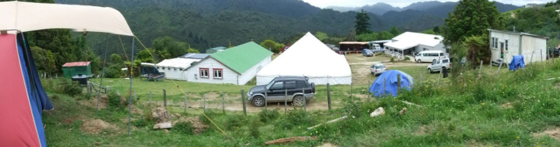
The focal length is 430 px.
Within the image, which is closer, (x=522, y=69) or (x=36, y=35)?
(x=522, y=69)

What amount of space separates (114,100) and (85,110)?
43.3 inches

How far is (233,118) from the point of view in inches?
422

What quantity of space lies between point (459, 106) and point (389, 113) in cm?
157

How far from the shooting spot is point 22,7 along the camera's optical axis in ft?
31.1

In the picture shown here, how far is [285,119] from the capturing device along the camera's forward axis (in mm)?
10195

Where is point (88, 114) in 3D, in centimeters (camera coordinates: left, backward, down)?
(479, -1066, 103)

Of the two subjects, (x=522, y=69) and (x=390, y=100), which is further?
(x=522, y=69)

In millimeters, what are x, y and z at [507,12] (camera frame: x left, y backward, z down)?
(-39167, -73500, -10543)

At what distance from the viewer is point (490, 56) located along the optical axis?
28516mm

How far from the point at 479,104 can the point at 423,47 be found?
40.1m

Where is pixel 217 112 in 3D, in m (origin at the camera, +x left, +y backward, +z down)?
(1.94, -13.30, 1.22)

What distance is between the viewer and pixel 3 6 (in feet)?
30.9

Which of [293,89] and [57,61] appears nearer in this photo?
[293,89]

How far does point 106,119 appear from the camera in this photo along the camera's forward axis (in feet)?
34.6

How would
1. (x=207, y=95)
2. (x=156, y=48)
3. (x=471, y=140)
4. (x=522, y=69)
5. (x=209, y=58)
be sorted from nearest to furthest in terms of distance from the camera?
(x=471, y=140) → (x=522, y=69) → (x=207, y=95) → (x=209, y=58) → (x=156, y=48)

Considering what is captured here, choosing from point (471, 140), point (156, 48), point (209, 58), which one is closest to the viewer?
point (471, 140)

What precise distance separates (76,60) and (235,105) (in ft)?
82.3

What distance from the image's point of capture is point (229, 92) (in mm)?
20172

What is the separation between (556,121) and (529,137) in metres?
1.08

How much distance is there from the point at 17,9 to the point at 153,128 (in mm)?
3923

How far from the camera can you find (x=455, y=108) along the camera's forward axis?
916 cm

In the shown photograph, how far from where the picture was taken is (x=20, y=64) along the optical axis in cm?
778
